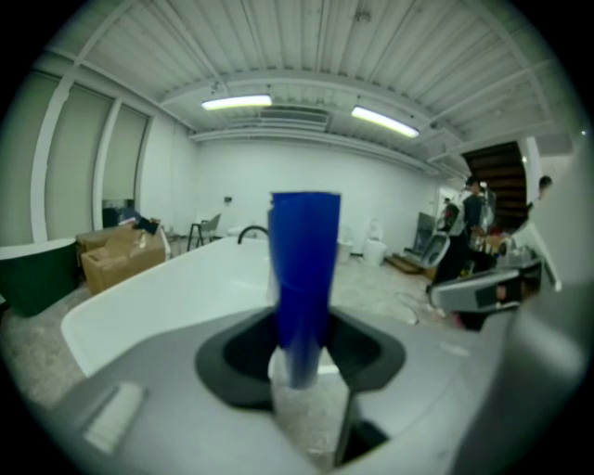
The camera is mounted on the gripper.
Q: At what distance from the camera does point <303, 173> appear? Tell me briefly.
A: About 2.90 metres from the camera.
Q: How far apart are point <174, 293> and point <385, 198> in real space, point to point? Tell me briefly.
A: Somewhere around 3.87 metres.
Q: At what distance from the camera does point <174, 293> appear? Tell me briefly.
A: Estimated at 0.64 metres.
